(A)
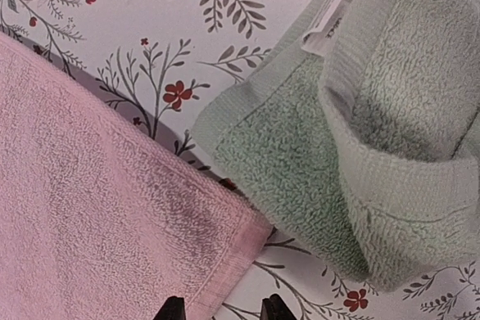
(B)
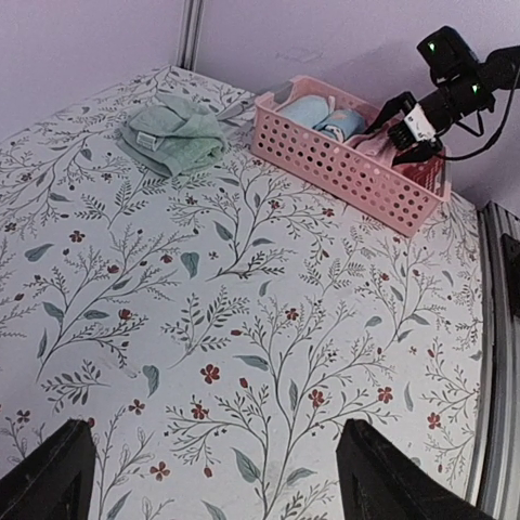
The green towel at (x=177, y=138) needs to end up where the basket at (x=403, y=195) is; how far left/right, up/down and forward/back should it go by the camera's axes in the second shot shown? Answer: Right 29.4cm, down 7.1cm, back 1.7cm
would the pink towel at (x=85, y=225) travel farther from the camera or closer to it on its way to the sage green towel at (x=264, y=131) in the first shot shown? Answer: Closer
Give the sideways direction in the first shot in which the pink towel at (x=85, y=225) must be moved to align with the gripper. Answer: Right
